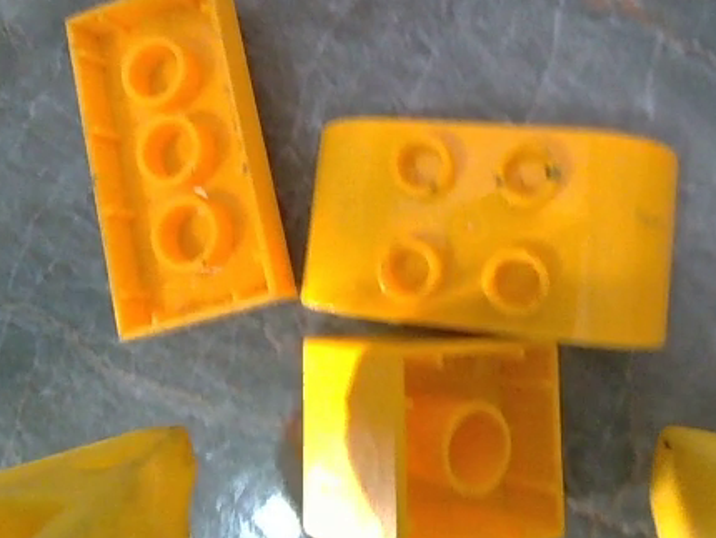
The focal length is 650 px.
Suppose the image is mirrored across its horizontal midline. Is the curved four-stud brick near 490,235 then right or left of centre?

Right

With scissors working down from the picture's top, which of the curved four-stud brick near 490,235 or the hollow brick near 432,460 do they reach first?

The curved four-stud brick

